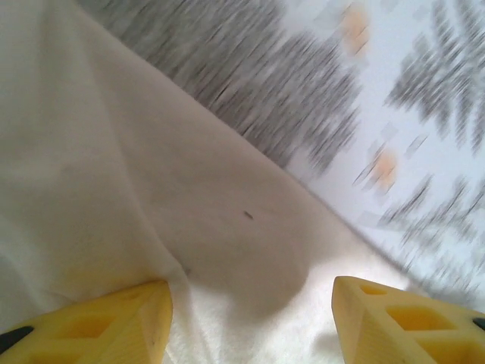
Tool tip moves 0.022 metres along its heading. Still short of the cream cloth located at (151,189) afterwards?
No.

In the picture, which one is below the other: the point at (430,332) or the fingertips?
The point at (430,332).

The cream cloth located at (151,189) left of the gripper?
Yes.

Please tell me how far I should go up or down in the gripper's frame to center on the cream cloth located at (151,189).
Up by 0.030 metres.

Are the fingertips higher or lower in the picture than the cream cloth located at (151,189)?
Lower.

